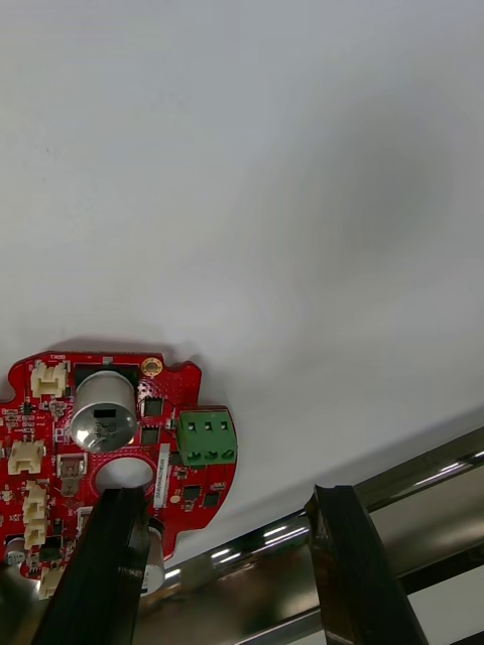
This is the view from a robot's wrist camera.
Measure pixel (30, 80) to pixel (149, 229), straight line.
Options: 0.029 meters | 0.043 meters
Answer:
0.043 meters
Depth to the round red circuit board @ (110, 443), please.
Options: 0.099 meters | 0.152 meters | 0.360 meters | 0.234 meters
Answer:
0.099 meters
depth of pixel (90, 233)
Options: 0.104 meters | 0.223 meters
Answer:
0.104 meters
I'd like the distance from the camera to pixel (149, 229).
Options: 0.192 meters | 0.350 meters | 0.636 meters | 0.106 meters
Answer:
0.106 meters
What distance separates pixel (211, 78) from the camera?
Options: 0.146 meters | 0.095 meters
Answer:
0.095 meters
Tell me if pixel (94, 275) is nearer to the camera than 0.24 meters.
Options: No | Yes
Answer:
Yes
Depth to pixel (242, 168), please.
Options: 0.024 meters | 0.039 meters | 0.103 meters | 0.063 meters
Answer:
0.103 meters
Is pixel (30, 80) nearer than 0.04 meters to the camera or not?
Options: Yes | No
Answer:
No
